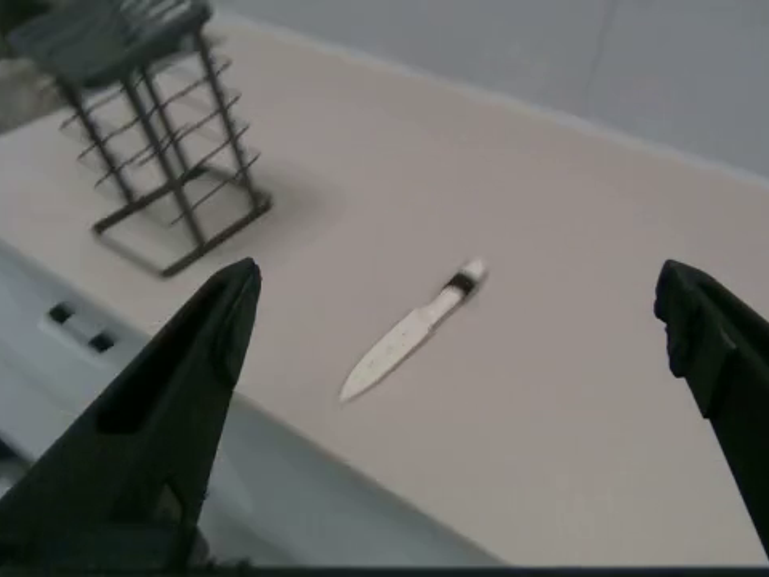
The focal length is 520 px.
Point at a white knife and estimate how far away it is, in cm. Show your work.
Location: (415, 327)
Opposite edges: (339, 396), (485, 265)
Size in pixels = sqrt((485 - 339)^2 + (396 - 265)^2) = 196 px
Real size: about 17.9 cm
Depth = focal length * real size / size in pixels = 520 * 17.9 / 196 = 47.5 cm
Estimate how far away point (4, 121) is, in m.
0.67
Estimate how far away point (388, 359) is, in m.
0.43
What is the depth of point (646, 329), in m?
0.45
